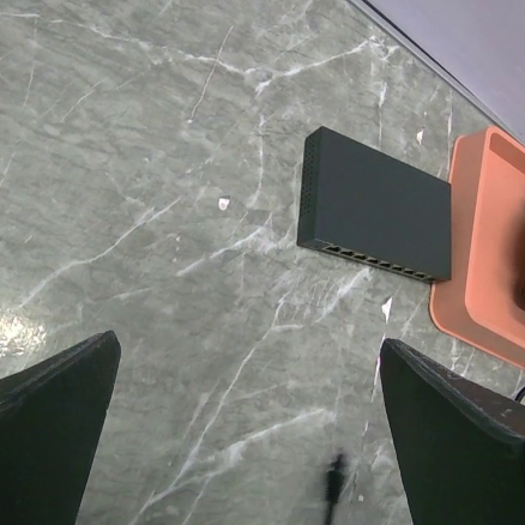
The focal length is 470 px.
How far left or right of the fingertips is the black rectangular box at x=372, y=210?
0.094 metres right

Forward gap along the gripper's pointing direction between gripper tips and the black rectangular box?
0.229 metres

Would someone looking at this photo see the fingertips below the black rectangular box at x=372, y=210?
yes

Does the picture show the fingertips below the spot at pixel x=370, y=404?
no

